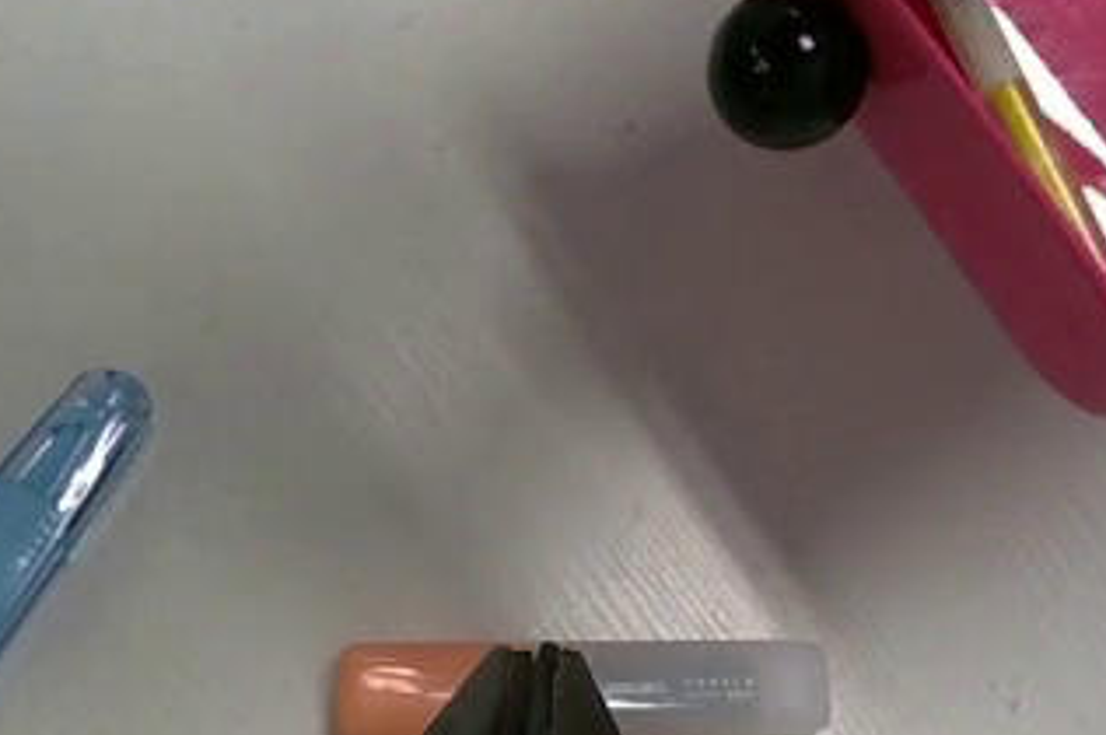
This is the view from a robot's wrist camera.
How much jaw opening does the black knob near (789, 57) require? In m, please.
About 0.029 m, judging by the image.
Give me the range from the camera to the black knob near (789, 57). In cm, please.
The depth is 25.0 cm.
